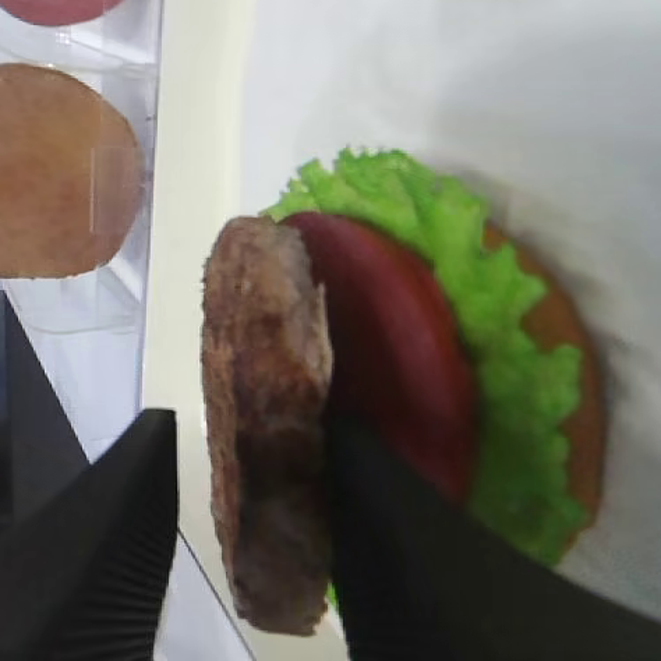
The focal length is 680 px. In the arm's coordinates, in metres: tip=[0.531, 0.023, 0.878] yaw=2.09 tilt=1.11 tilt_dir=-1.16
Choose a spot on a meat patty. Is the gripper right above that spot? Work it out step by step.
Meat patty: at (265, 466)
Where the gripper would land: (387, 415)
Offset right in the picture ≈ 0.007 m, ignoring height (the point only appears left of the landing spot because of the viewpoint)
Offset up in the picture ≈ 0.000 m
Picture right, in the arm's axes = (cos(yaw), sin(yaw)) = (cos(2.09), sin(2.09)) = (-0.496, 0.868)
Picture up, in the arm's axes = (-sin(yaw), cos(yaw)) = (-0.868, -0.496)
Move = offset right × picture right + offset up × picture up = 0.007 × (-0.496, 0.868) + 0.000 × (-0.868, -0.496) = (-0.003, 0.006) m
Goal = tip + move = (0.531, 0.023) + (-0.003, 0.006) = (0.528, 0.029) m
Distance to move = √((-0.003)² + 0.006²) = 0.007 m
Lined up (within 0.02 m)? 0.007 < 0.02, so yes
